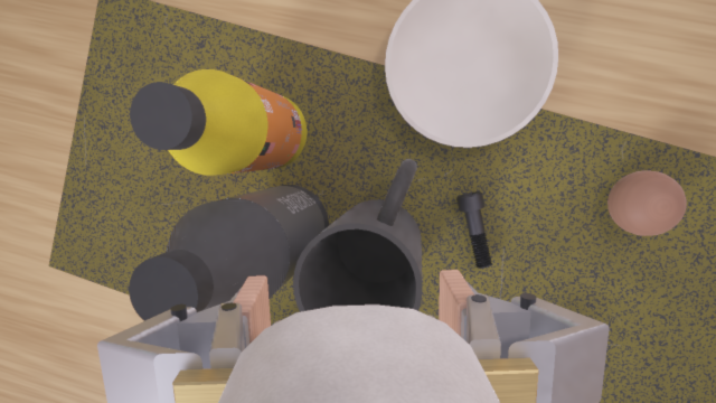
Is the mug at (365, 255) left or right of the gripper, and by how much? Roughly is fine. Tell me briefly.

1 cm right, more or less.

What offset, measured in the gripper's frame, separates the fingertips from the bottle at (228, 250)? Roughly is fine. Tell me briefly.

6 cm left, 1 cm up and 4 cm forward from the fingertips.

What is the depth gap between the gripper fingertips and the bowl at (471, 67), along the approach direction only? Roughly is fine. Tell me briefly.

It's 17 cm.

